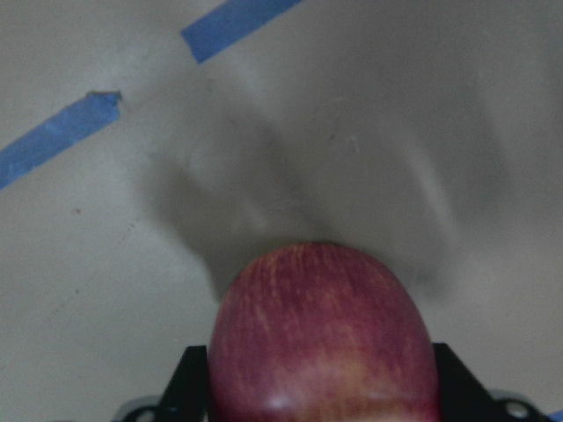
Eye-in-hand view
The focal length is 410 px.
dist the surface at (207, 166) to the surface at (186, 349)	0.066 meters
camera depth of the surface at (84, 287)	0.158 meters
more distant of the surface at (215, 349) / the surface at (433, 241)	the surface at (433, 241)
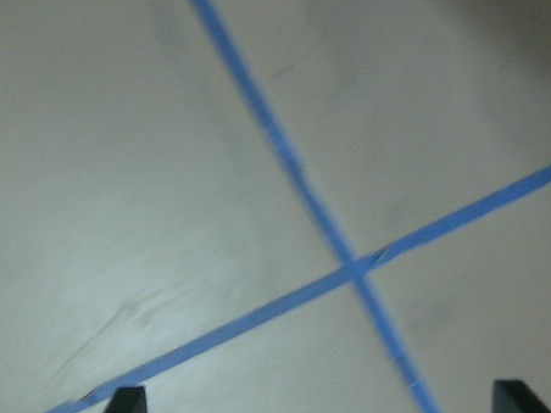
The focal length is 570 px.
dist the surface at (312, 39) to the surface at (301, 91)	0.028 meters
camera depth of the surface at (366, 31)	0.294 meters
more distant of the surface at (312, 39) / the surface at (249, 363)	the surface at (249, 363)
